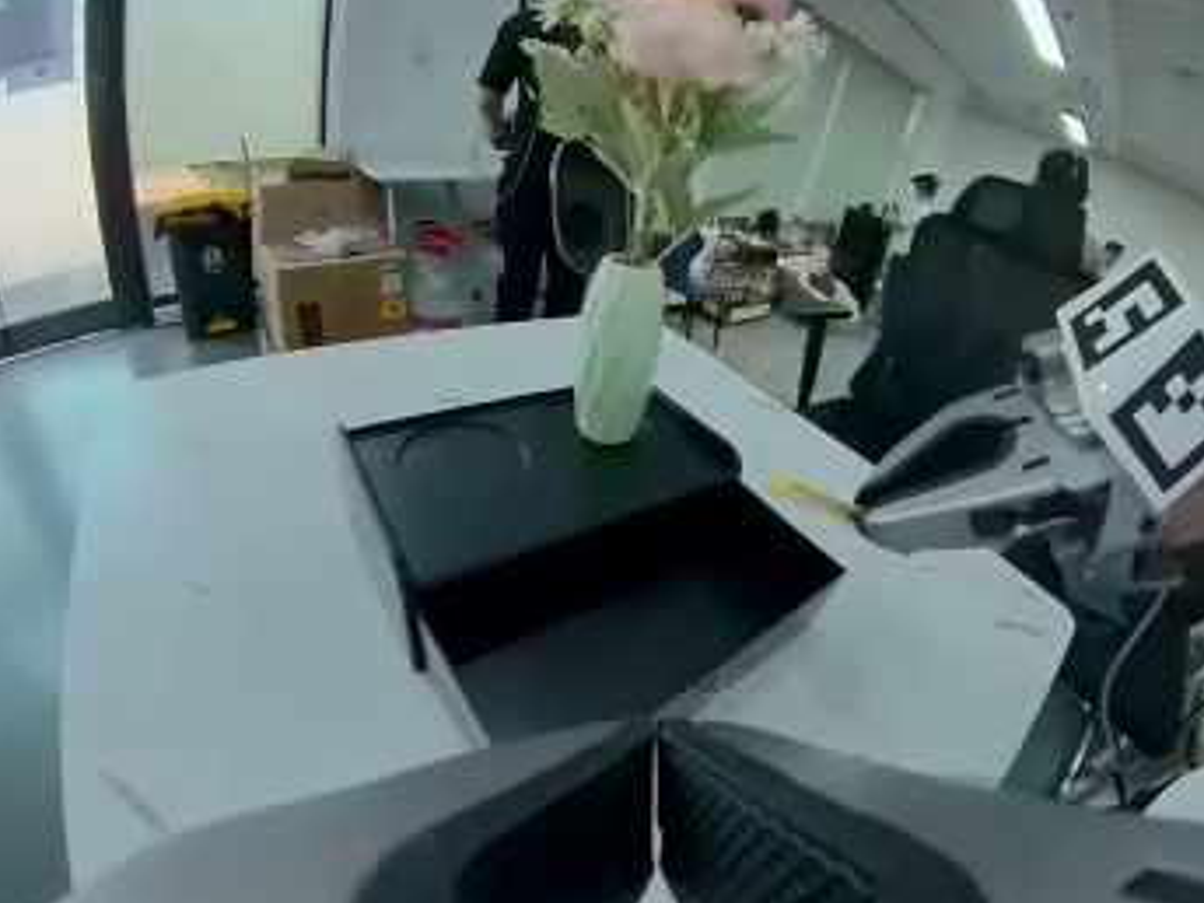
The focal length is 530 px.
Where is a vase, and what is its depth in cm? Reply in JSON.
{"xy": [624, 316], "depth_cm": 32.4}
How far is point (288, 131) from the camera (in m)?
1.931
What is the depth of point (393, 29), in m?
1.799
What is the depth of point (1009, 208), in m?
1.090
